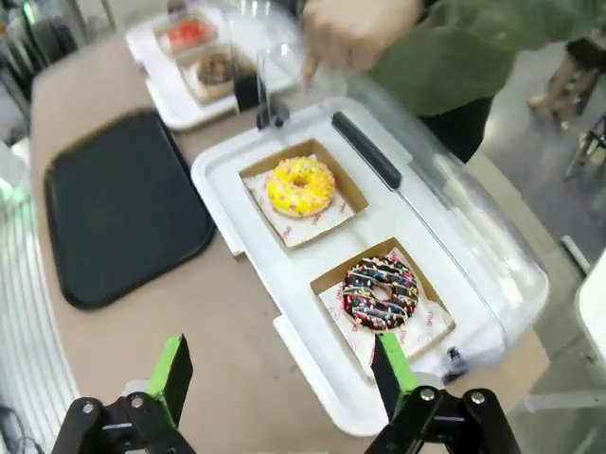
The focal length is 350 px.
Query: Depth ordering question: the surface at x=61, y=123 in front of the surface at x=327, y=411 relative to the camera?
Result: No.
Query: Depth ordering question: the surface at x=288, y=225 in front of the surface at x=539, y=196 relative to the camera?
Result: Yes.
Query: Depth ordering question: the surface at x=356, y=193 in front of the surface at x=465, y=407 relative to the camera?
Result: No.
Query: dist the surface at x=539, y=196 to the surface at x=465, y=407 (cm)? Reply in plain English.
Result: The segment joining the surface at x=539, y=196 and the surface at x=465, y=407 has a length of 150.2 centimetres.
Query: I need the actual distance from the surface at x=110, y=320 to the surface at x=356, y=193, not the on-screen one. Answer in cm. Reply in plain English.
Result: Measured in 3D, the distance from the surface at x=110, y=320 to the surface at x=356, y=193 is 37.6 centimetres.
